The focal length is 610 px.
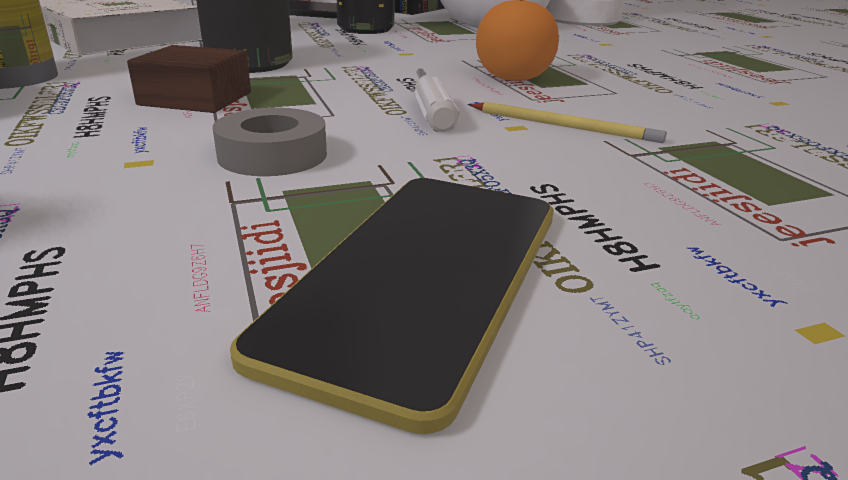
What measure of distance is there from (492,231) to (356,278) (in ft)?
0.22

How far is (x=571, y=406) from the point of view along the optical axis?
0.593 ft

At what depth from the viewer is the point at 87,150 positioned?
0.35m

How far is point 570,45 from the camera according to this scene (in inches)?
26.00

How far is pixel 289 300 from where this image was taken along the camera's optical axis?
8.28 inches

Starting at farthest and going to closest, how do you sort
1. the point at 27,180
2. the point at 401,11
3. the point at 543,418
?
the point at 401,11 > the point at 27,180 > the point at 543,418

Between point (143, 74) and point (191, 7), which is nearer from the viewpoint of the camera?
point (143, 74)

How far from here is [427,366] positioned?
18.2 centimetres

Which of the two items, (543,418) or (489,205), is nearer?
(543,418)

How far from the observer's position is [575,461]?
0.534 ft

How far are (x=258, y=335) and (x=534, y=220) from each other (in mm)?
133

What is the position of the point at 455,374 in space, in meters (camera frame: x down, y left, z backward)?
(0.040, -0.009, -0.179)

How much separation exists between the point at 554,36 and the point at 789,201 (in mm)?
240

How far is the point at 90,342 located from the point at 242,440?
73mm

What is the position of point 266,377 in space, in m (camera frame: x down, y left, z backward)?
(0.041, 0.047, -0.181)

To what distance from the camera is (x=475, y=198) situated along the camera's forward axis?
0.945ft

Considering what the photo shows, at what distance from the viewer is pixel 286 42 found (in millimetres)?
524
